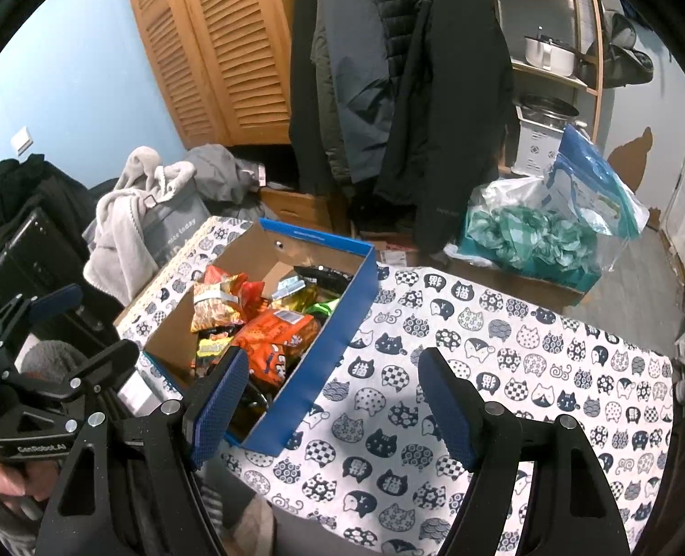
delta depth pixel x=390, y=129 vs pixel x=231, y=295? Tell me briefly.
The extra depth of pixel x=390, y=129 over pixel x=231, y=295 is 259 mm.
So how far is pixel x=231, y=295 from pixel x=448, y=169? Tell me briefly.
A string stretched from pixel x=231, y=295 to pixel x=448, y=169 would measure 426 mm.
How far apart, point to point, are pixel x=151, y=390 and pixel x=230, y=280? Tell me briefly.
The direct distance between pixel x=151, y=390 and pixel x=230, y=280 works out to 282 mm.
